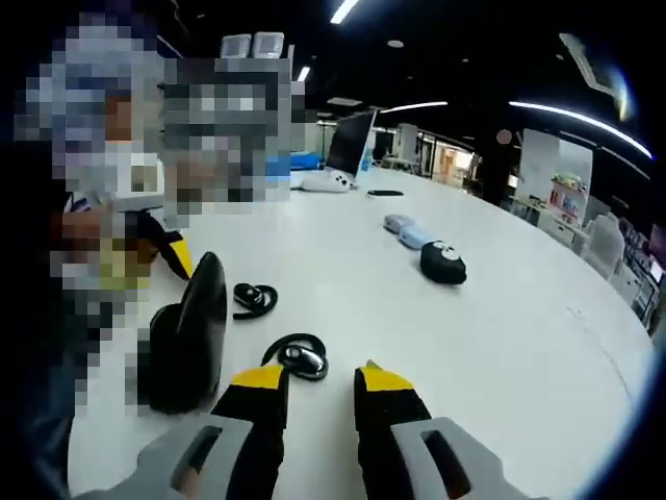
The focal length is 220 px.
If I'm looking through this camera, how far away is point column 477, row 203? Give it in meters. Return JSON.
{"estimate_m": 0.730}
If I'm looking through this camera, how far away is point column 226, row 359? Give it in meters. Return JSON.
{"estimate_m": 0.131}
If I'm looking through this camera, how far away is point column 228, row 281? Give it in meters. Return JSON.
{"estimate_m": 0.209}
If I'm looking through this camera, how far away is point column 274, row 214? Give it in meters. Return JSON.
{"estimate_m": 0.402}
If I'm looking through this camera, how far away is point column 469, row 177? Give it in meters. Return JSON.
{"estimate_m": 4.211}
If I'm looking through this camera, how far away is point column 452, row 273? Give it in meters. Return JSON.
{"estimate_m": 0.206}
